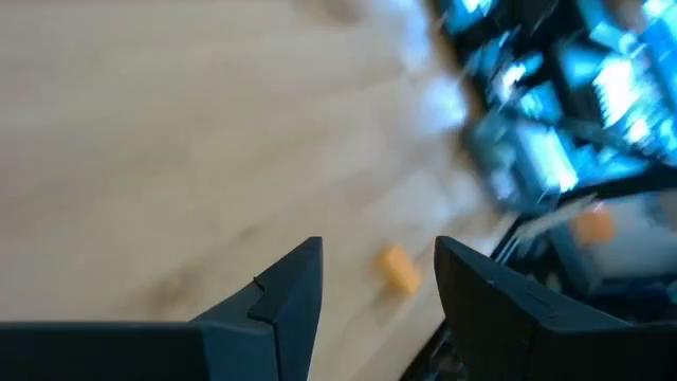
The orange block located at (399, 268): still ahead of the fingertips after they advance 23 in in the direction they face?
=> no
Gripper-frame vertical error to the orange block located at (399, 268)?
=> down by 18.7 cm
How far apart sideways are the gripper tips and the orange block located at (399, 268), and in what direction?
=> right by 6.4 cm
